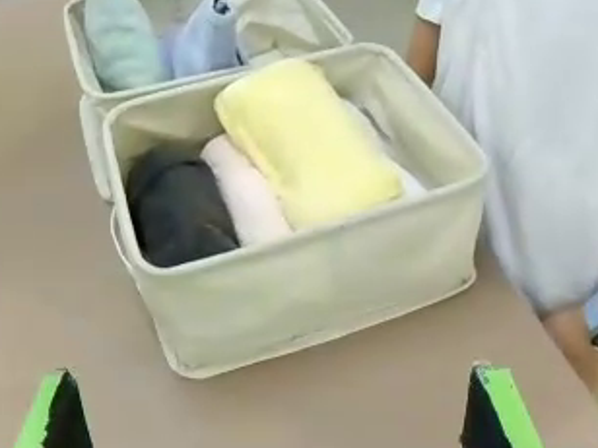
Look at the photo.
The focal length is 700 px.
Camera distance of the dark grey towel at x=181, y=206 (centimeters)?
About 58.0 cm.
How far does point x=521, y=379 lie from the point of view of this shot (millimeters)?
Estimated at 555 mm.
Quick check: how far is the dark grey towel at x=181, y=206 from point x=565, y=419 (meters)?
Close to 0.361 m.
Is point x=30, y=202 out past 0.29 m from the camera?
Yes.
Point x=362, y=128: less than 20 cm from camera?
No.
